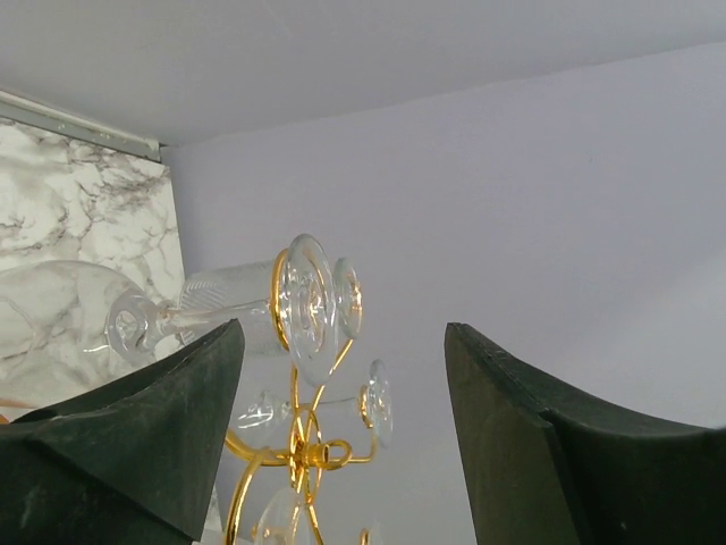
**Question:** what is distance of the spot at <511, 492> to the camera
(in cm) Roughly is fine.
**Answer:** 9 cm

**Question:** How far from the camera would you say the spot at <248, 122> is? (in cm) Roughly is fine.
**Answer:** 66 cm

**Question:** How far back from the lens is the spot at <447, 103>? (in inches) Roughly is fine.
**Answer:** 25 in

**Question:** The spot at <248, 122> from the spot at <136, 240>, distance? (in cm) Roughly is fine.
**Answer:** 23 cm

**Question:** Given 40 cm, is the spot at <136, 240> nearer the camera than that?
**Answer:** no

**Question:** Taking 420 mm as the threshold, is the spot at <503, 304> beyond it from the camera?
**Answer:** yes

